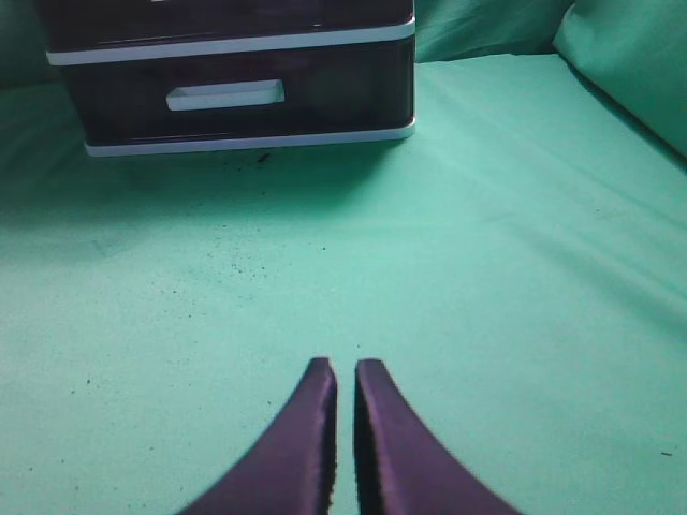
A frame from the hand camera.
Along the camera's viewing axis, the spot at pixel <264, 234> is 14 in out.
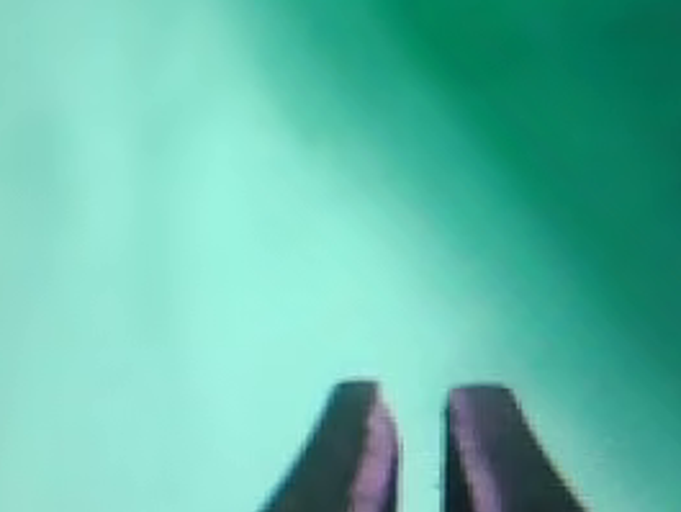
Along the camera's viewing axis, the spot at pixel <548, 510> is 4 in out.
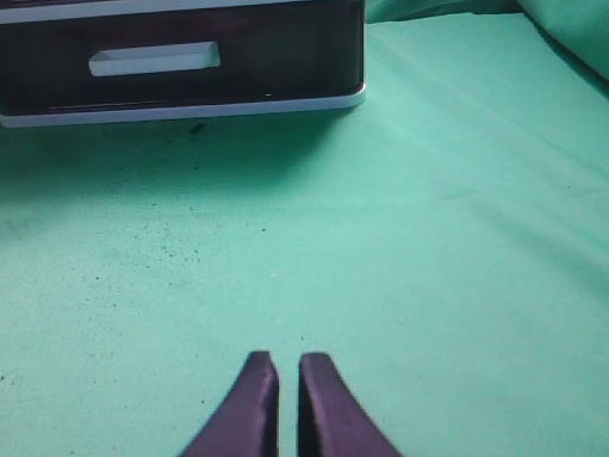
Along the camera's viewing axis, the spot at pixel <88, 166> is 16 in out.
